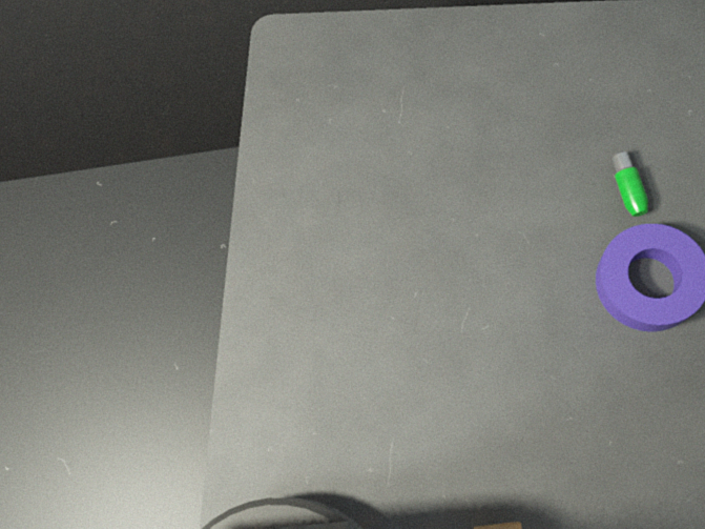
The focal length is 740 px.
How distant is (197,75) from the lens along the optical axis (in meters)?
1.011

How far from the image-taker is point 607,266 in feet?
1.480

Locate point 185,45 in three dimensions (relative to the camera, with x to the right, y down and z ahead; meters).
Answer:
(-0.211, -0.277, 0.948)

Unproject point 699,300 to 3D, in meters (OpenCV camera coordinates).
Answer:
(0.207, 0.021, 0.437)

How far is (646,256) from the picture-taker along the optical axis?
0.464 metres

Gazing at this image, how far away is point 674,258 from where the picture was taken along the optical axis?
0.448 metres

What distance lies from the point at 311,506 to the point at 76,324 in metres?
0.212

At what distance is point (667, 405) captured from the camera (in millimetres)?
439

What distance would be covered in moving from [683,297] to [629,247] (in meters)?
0.043

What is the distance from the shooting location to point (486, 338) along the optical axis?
0.468 metres

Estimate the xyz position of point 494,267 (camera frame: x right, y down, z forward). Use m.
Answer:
(0.092, 0.002, 0.481)

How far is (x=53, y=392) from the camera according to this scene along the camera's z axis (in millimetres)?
500

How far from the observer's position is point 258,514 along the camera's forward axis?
0.421 m

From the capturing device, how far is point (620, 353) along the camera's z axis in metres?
0.453
